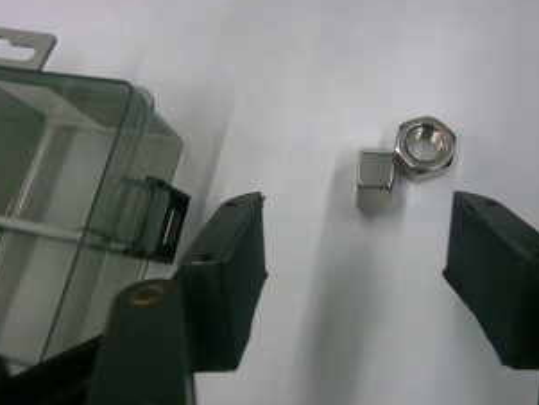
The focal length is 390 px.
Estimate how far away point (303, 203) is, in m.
0.151
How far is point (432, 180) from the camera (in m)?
0.148
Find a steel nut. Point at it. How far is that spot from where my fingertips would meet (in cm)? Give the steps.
Where the fingertips would meet: at (360, 219), depth: about 11.4 cm
Steel nut: at (427, 140), depth: about 14.9 cm
Ahead = object depth - fingertip depth = 14.9 - 11.4 = 3.5 cm
Right of the fingertips: about 2.9 cm
Down from the fingertips: about -2.8 cm
Distance = sqrt(ahead^2 + right^2 + down^2) = sqrt(3.5^2 + 2.9^2 + (-2.8)^2) = 5.3 cm
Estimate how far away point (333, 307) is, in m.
0.140
